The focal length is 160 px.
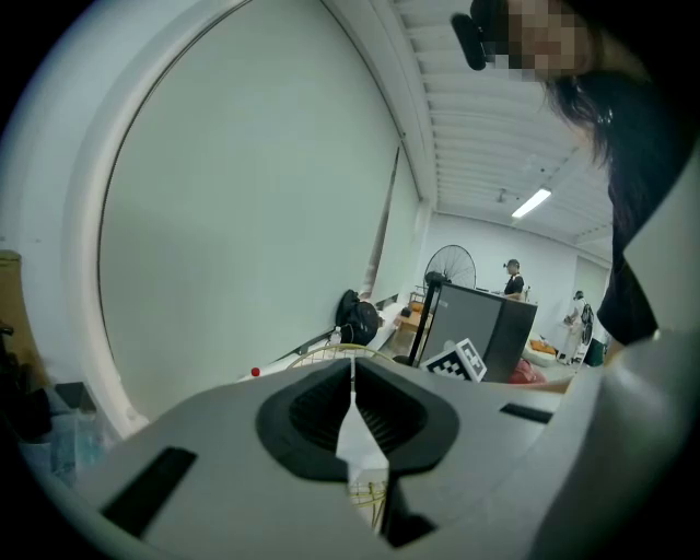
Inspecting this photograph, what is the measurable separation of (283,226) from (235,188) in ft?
0.79

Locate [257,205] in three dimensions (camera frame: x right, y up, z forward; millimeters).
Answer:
(-319, 249, 495)

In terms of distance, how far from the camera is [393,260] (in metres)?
2.13

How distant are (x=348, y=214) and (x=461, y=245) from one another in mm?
3341

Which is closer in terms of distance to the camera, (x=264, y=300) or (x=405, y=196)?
(x=264, y=300)

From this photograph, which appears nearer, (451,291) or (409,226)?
(451,291)

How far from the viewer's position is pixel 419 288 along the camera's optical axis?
333.3cm

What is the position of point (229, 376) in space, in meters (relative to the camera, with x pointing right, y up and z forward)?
(-0.483, -0.396, 0.507)

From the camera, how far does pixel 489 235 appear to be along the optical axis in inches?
116.81

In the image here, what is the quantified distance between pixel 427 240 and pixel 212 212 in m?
3.85

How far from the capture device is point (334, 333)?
1.03 meters

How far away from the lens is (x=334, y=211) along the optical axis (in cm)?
87.9

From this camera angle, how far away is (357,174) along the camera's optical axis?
3.199 feet

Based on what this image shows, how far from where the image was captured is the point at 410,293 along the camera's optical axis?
2969mm

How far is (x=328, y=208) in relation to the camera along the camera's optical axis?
834 mm

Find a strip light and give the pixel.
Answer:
(532, 202)

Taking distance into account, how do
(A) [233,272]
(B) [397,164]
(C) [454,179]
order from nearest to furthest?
(A) [233,272] < (B) [397,164] < (C) [454,179]

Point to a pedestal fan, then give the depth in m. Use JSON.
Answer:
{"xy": [450, 266], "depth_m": 1.482}

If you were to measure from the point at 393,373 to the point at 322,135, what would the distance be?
0.93m
